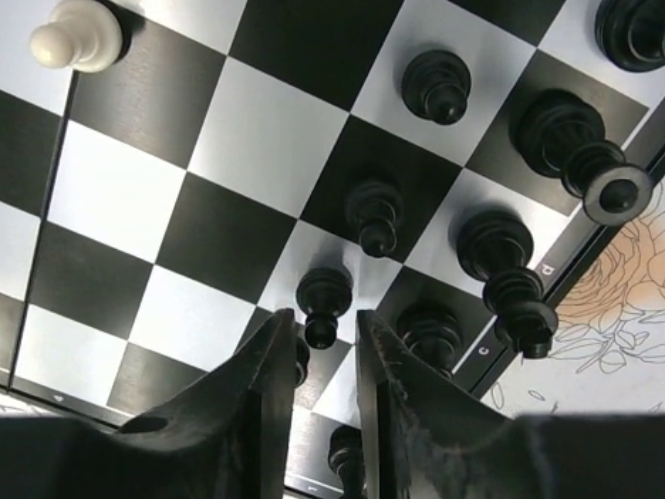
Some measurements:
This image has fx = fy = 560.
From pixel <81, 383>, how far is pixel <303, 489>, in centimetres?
8.7 cm

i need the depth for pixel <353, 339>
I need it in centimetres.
16.9 cm

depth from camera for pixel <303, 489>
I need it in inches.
8.0 in

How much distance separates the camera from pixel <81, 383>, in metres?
0.184 m

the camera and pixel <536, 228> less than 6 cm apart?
nope

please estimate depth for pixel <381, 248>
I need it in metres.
0.127 m

